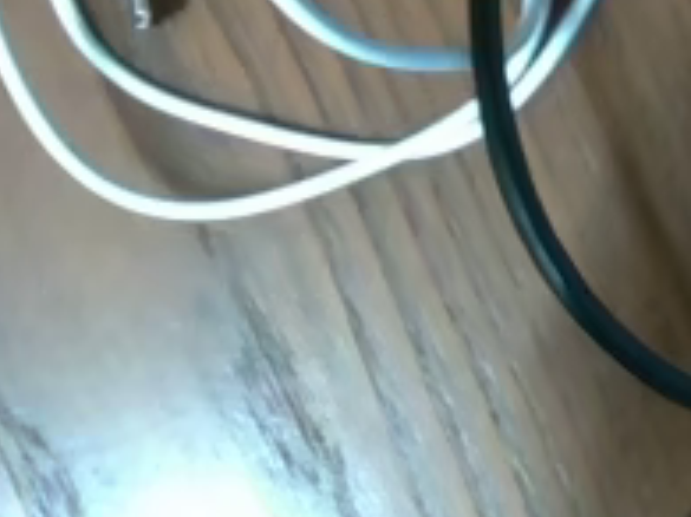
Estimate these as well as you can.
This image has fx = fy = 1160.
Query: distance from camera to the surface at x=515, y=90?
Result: 19 centimeters
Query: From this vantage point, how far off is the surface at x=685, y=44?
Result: 18 centimeters
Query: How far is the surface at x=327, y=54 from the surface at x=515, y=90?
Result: 3 centimeters
